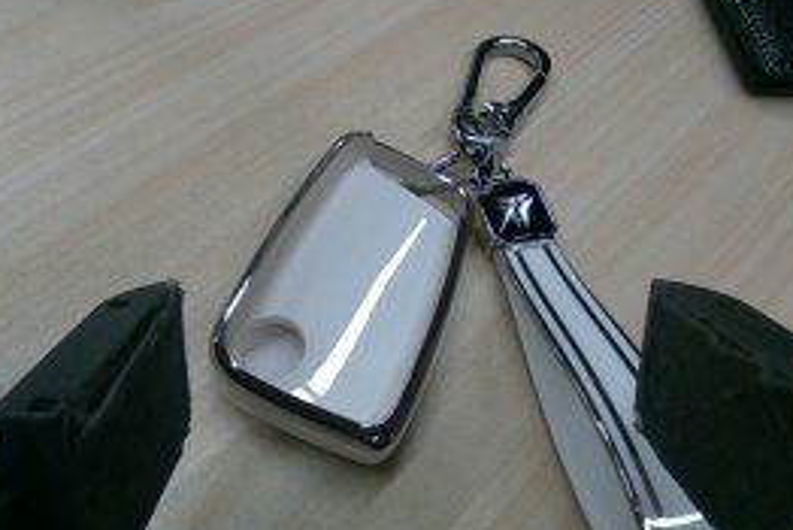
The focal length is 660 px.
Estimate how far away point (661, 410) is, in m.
0.089
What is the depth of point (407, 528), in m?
0.120
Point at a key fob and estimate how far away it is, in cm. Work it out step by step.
Location: (325, 337)
Edge pixels: (261, 249), (437, 337)
Span in the image = sqrt((437 - 261)^2 + (337 - 249)^2) = 197 px
True span ≈ 3.9 cm
Distance = focal length * true span / span in the image = 660 * 3.9 / 197 = 13.1 cm
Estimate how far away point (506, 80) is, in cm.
18.3
